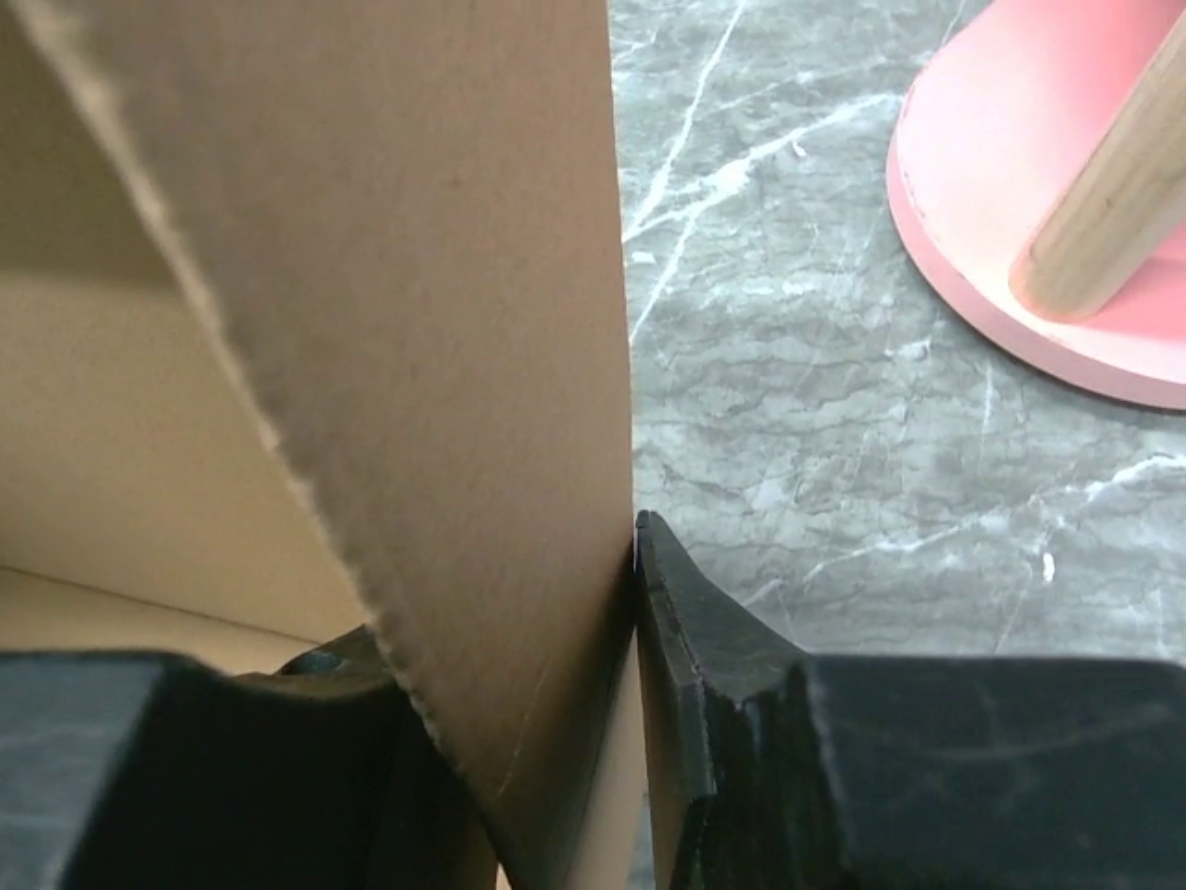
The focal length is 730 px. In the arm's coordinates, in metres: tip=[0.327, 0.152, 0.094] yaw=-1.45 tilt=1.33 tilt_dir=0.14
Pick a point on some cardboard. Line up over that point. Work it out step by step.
Cardboard: at (373, 186)
Where the gripper would land: (580, 531)
Offset right in the image ≈ 0.001 m
Offset up in the image ≈ -0.012 m (measured in the arm's xy plane; from this camera angle, the point appears above the landing spot)
Image right, in the arm's axes = (cos(yaw), sin(yaw)) = (cos(-1.45), sin(-1.45)) = (0.121, -0.993)
Image up, in the arm's axes = (-sin(yaw), cos(yaw)) = (0.993, 0.121)
Move = offset right × image right + offset up × image up = 0.001 × (0.121, -0.993) + (-0.012) × (0.993, 0.121) = (-0.012, -0.002) m
New position = tip + move = (0.327, 0.152) + (-0.012, -0.002) = (0.315, 0.150) m
Length of the move = √((-0.012)² + (-0.002)²) = 0.012 m
Lined up to begin with (within 0.02 m)? 0.012 < 0.02, so yes
